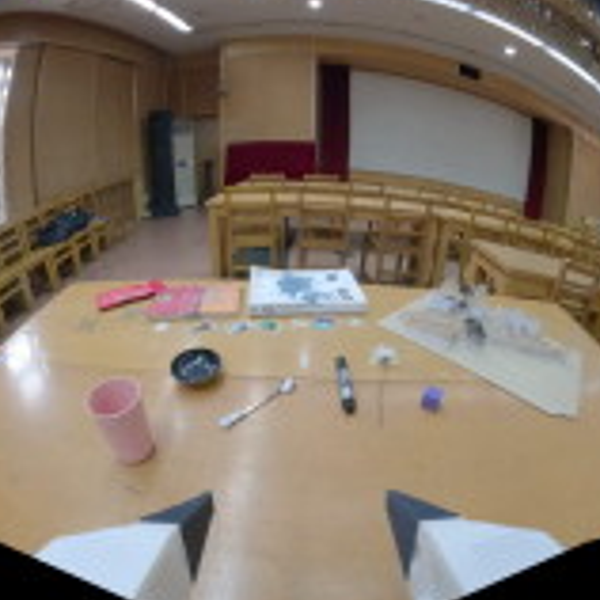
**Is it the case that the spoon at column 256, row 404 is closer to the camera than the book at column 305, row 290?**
yes

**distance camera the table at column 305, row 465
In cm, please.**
Close to 40.2 cm.

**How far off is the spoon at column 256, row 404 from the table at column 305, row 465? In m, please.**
About 0.140 m apart.

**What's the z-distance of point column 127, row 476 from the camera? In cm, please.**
35.6 cm, roughly.

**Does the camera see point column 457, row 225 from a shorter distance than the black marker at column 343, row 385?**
no

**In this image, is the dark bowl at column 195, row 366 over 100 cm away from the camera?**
no

